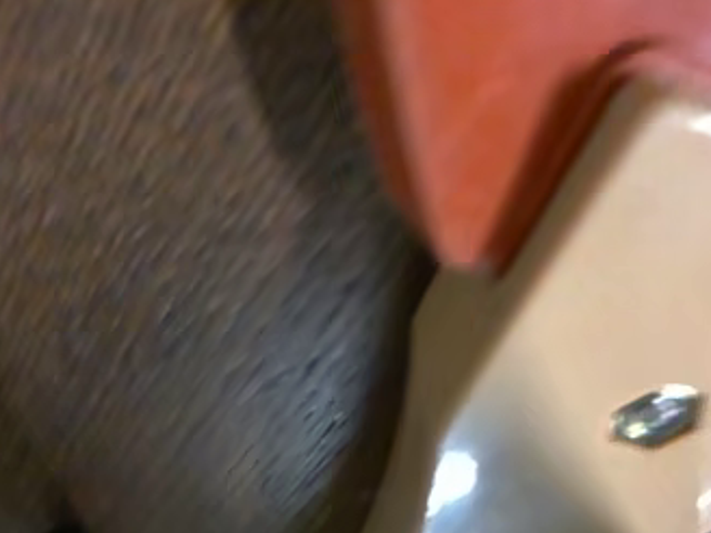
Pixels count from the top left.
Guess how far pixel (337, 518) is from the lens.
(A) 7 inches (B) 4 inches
(B) 4 inches
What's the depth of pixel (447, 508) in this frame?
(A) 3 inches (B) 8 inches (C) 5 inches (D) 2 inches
(A) 3 inches
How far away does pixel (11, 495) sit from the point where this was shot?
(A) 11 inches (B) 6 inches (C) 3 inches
(C) 3 inches
